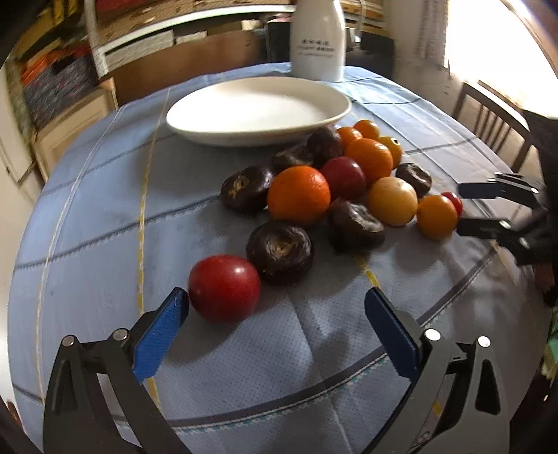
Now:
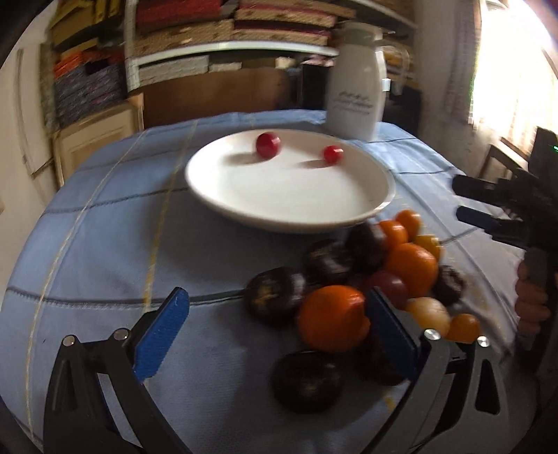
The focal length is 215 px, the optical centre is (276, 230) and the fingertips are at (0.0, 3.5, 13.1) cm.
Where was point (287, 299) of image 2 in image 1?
[256, 186]
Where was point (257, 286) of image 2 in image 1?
[230, 182]
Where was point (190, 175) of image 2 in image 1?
[170, 119]
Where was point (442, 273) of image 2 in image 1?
[405, 167]
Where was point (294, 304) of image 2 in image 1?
[263, 190]
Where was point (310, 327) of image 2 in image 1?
[277, 200]
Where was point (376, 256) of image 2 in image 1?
[334, 149]
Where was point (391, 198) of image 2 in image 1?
[347, 111]
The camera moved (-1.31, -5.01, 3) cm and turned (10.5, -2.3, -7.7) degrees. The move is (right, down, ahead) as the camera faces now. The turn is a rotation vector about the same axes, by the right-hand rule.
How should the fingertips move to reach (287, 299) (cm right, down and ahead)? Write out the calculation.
In image 1: (256, 186)
Lens distortion: small
Without the rotation = (256, 186) rotated by (-10.5, 2.3, 7.7) degrees = (268, 224)
Parallax in y = 224 − 299 = -75 px
Pixels from centre = 224 − 230 = -6 px
Depth = (focal length × move down − pixels from centre × move ahead) ÷ parallax = (215 × (-5.01) − (-6) × 3) ÷ (-75) = (-1077.15 − (-18)) ÷ (-75) = -1059.15 ÷ (-75) = 14.1 cm
Right of the camera ≈ 0.8 cm
Down from the camera ≈ 4.7 cm
Offset = (right, down, depth) − fingertips = (0.8, 4.7, 14.1) − (0.0, 3.5, 13.1) = (0.8, 1.2, 1.0) cm
Would the fingertips close on that exact spot? maybe
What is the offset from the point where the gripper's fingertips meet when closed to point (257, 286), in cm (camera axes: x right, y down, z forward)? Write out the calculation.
In image 1: (230, 182)
Lens distortion: small
Without the rotation = (230, 182) rotated by (-10.5, 2.3, 7.7) degrees = (244, 217)
Parallax in y = 217 − 286 = -69 px
Pixels from centre = 217 − 230 = -13 px
Depth = (focal length × move down − pixels from centre × move ahead) ÷ parallax = (215 × (-5.01) − (-13) × 3) ÷ (-69) = (-1077.15 − (-39)) ÷ (-69) = -1038.15 ÷ (-69) = 15.0 cm
Right of the camera = (x − centre x) × depth ÷ focal length = (257 − 276) × 15.0 ÷ 215 = -1.3 cm
Down from the camera = (y − centre y) × depth ÷ focal length = (286 − 230) × 15.0 ÷ 215 = 3.9 cm
Offset = (right, down, depth) − fingertips = (-1.3, 3.9, 15.0) − (0.0, 3.5, 13.1) = (-1.3, 0.4, 1.9) cm
Would the fingertips close on that exact spot? no
